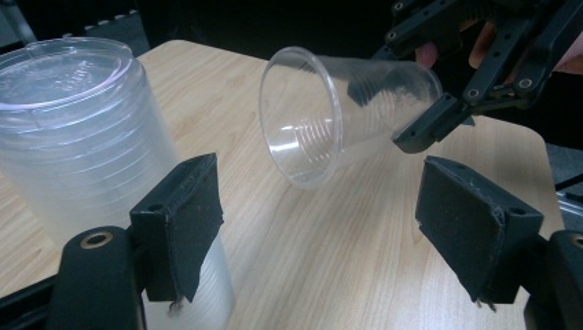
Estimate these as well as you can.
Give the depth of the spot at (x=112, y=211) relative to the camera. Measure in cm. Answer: 10.2 centimetres.
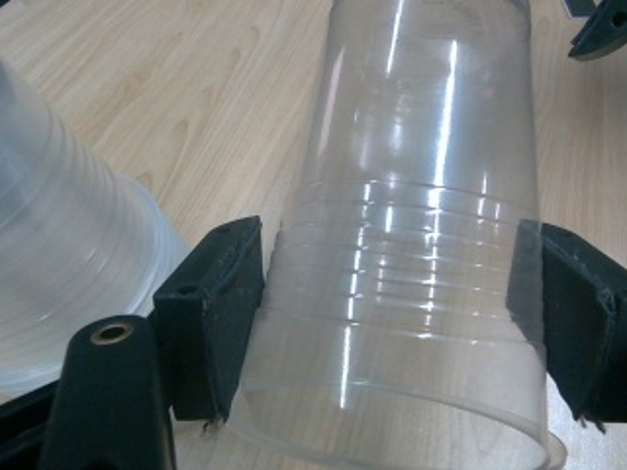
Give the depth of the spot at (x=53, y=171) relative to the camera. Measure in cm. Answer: 10.0 centimetres.
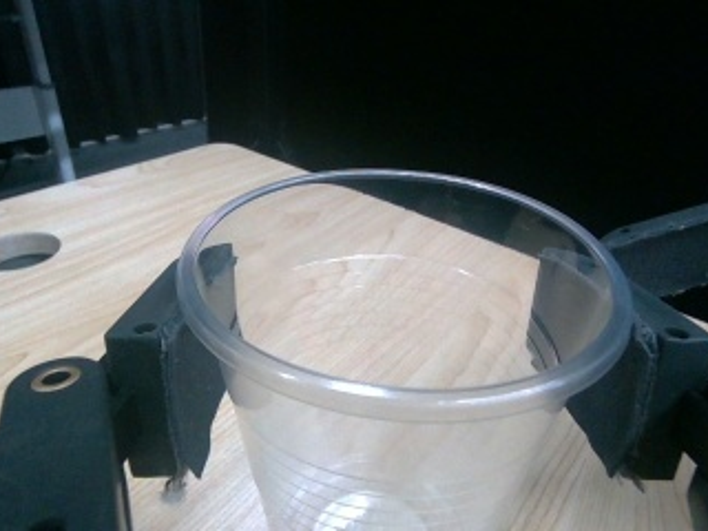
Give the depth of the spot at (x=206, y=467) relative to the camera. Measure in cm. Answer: 19.5 centimetres.
